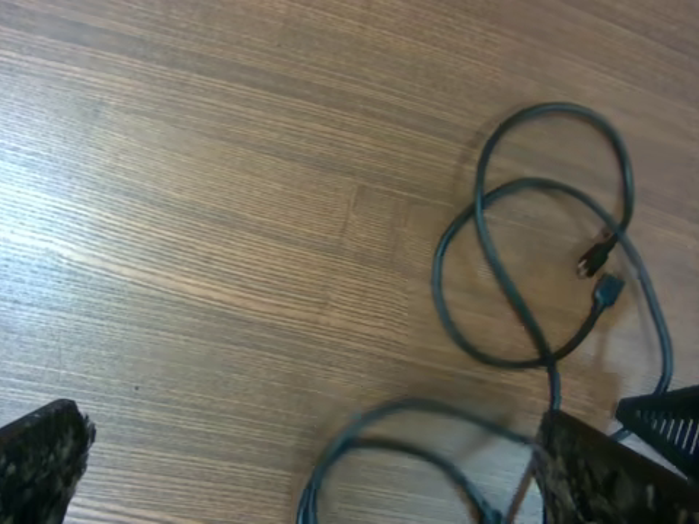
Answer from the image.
> What depth would a depth sensor at the camera report for the spot at pixel (8, 210)? Tell me briefly.
Its depth is about 9.9 in.
> Find the distance between the spot at pixel (222, 431) and the camera. Tell me briefly.
Its depth is about 10.6 in.
> I'd like the distance from the camera to the spot at pixel (334, 291). Tell me briefly.
Close to 11.7 in.
> What's the z-distance of the spot at pixel (125, 360) from the camera? Tell me briefly.
It's 10.2 in away.
> Need depth of the spot at pixel (434, 459) from the camera. Tell me briefly.
Roughly 11.8 in.
> Find the distance between the spot at pixel (108, 428) and the spot at pixel (334, 291). Tell me briefly.
Straight line: 6.0 in.
